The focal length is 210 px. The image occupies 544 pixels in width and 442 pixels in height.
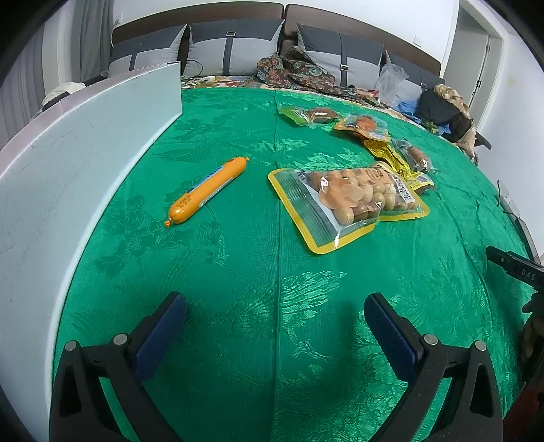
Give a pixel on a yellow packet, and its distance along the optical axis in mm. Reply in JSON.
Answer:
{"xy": [391, 155], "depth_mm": 253}

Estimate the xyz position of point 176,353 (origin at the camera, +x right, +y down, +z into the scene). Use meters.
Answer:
(-0.054, 0.065, 0.092)

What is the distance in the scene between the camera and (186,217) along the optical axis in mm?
145

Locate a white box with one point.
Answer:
[68, 170]

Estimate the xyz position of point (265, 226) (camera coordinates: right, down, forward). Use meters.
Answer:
(-0.007, -0.005, 0.157)

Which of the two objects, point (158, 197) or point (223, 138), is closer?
point (158, 197)

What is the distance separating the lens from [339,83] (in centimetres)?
95.6

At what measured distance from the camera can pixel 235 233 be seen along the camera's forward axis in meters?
0.149

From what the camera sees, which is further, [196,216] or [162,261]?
[196,216]

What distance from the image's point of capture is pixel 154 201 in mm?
160

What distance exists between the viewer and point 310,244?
0.476ft

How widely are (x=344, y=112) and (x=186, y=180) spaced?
1.286 ft

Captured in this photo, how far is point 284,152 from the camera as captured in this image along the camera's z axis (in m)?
0.233

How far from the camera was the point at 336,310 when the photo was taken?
4.74 inches

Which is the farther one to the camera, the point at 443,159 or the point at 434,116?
the point at 434,116

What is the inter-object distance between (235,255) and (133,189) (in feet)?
0.422

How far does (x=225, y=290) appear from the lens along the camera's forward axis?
12.1 centimetres

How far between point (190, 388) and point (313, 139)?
298mm

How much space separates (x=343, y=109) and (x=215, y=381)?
20.97 inches
